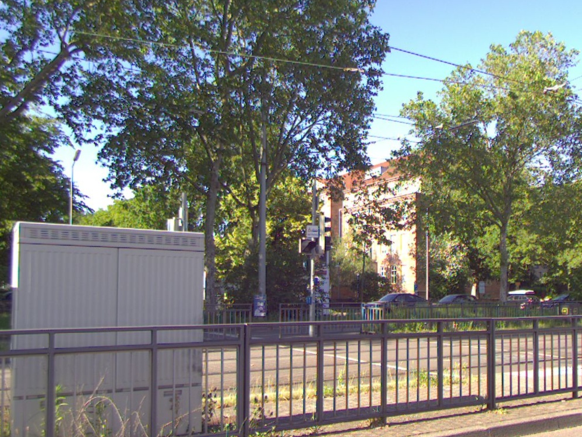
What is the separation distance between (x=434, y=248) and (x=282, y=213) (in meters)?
19.6

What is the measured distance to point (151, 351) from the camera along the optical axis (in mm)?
4552

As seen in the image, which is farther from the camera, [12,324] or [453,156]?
[453,156]

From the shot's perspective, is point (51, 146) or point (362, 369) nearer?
point (362, 369)

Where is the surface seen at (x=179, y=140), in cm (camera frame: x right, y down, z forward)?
(-414, -276, 2196)

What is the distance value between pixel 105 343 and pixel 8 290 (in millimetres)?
769

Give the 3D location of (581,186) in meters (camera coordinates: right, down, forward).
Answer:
(22.21, -2.29, 43.16)

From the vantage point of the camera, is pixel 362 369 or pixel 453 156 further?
pixel 453 156

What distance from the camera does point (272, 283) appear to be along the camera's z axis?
25.5m

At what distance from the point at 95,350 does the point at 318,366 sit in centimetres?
546

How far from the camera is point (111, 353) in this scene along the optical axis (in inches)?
173

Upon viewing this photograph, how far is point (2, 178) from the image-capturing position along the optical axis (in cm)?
3869

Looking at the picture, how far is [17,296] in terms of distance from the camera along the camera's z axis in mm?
4147

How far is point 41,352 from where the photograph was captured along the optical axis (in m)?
3.84

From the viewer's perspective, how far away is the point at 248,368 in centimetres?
913

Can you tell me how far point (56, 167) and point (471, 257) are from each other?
4336 centimetres

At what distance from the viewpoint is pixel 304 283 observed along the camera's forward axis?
86.4 ft

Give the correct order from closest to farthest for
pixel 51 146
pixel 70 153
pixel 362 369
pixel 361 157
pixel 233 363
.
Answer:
1. pixel 362 369
2. pixel 233 363
3. pixel 361 157
4. pixel 70 153
5. pixel 51 146

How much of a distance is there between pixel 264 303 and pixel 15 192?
22.3m

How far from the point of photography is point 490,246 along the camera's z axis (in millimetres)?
59332

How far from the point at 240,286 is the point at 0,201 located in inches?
1037

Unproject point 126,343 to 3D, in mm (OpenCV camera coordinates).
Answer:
(-1189, 869, 4150)

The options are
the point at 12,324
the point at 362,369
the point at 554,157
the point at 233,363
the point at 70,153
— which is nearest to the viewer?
the point at 12,324
